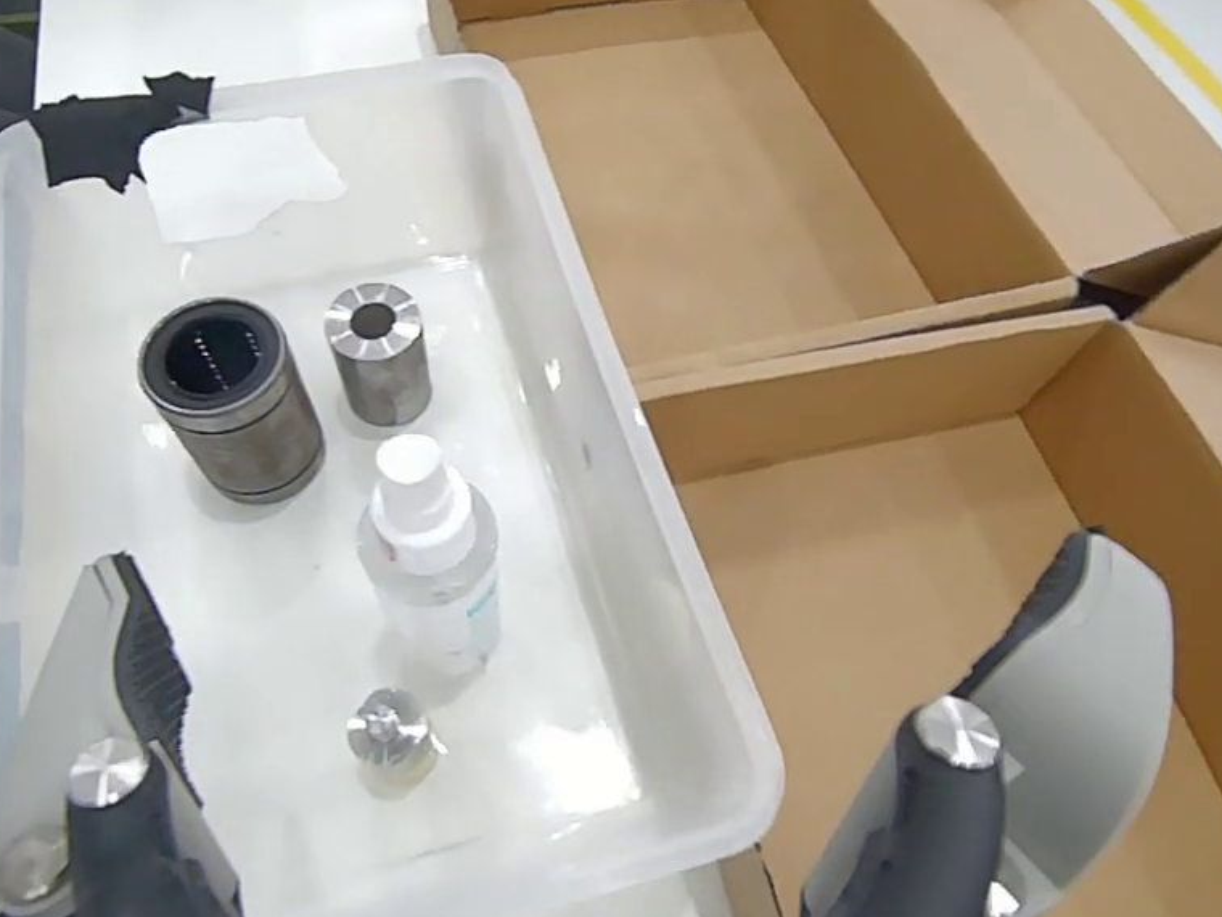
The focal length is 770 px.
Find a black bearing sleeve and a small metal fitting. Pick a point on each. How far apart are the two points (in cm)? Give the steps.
Black bearing sleeve: at (232, 396), depth ≈ 26.3 cm
Small metal fitting: at (393, 737), depth ≈ 25.7 cm
Difference across the image ≈ 12.8 cm
Depth difference = 26.3 - 25.7 = 0.6 cm
Total distance = sqrt(difference across the image^2 + depth difference^2) = sqrt(12.8^2 + 0.6^2) = 12.8 cm
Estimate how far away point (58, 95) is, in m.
0.419
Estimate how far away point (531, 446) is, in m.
0.338
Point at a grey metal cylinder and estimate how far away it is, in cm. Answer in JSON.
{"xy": [377, 346], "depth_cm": 29.7}
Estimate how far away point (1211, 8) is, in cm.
172.4
